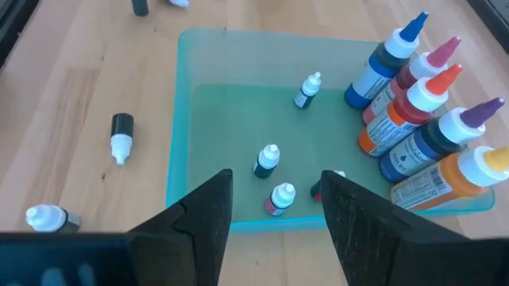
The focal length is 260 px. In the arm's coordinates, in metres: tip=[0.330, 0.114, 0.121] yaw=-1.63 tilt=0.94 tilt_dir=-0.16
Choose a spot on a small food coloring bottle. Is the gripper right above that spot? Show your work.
Small food coloring bottle: at (278, 202)
Spot straight below the gripper: (255, 228)
Gap right in the picture ≈ 0.022 m
Gap up in the picture ≈ 0.028 m
Picture right, in the arm's axes = (cos(yaw), sin(yaw)) = (cos(-1.63), sin(-1.63)) = (-0.059, -0.998)
Picture up, in the arm's axes = (-sin(yaw), cos(yaw)) = (0.998, -0.059)
Move = gap right × picture right + gap up × picture up = 0.022 × (-0.059, -0.998) + 0.028 × (0.998, -0.059) = (0.027, -0.024) m
Target = tip + move = (0.330, 0.114) + (0.027, -0.024) = (0.357, 0.090) m
Length of the move = √(0.027² + (-0.024)²) = 0.036 m
Lined up (within 0.02 m)? 0.036 ≥ 0.02, so no
